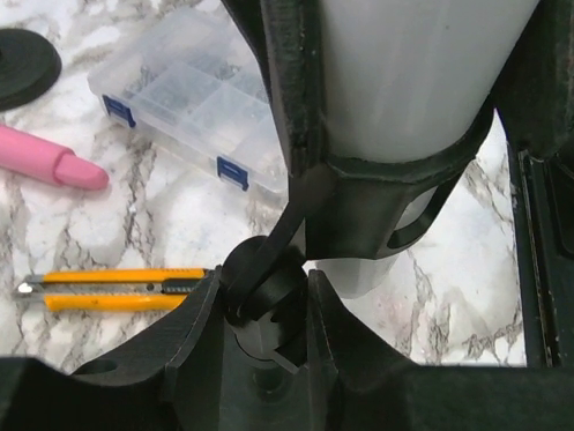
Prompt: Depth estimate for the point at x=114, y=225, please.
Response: Close to 35.7 centimetres.

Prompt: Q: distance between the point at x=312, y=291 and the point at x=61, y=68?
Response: Somewhere around 43.8 centimetres.

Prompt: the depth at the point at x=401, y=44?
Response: The point at x=401, y=44 sits about 6.5 centimetres away.

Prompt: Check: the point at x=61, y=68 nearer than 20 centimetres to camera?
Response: No.

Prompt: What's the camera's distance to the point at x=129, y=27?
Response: 49.5 centimetres or so.

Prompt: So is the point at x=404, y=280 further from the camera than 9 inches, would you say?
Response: Yes.

